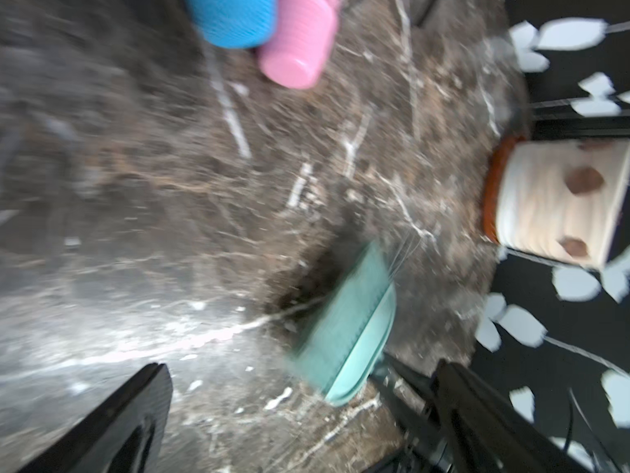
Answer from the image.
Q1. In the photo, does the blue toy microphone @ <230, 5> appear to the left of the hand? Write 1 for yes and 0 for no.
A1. 1

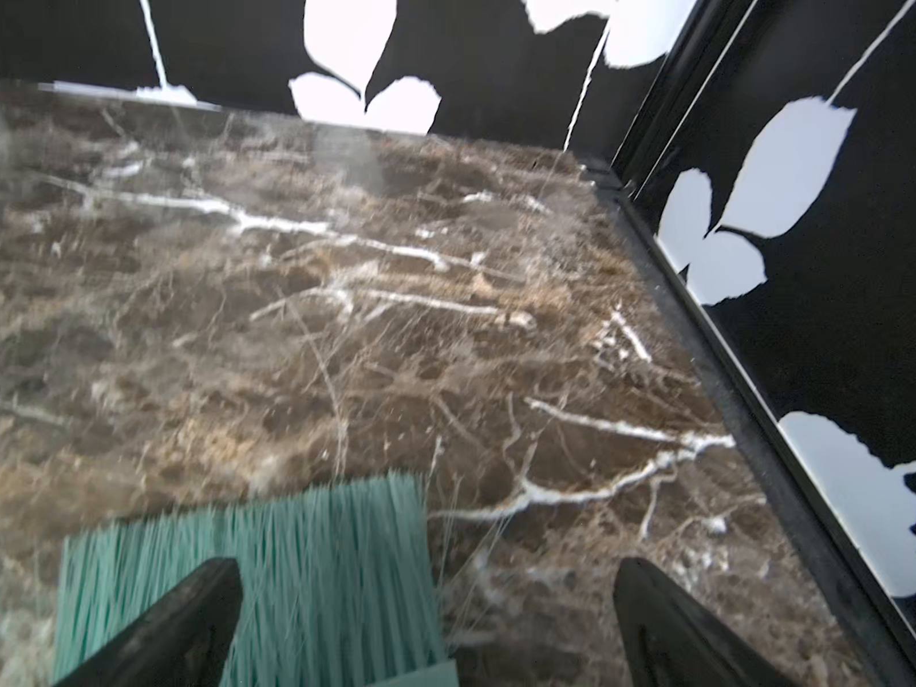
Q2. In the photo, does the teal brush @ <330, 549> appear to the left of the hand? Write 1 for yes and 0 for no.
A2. 1

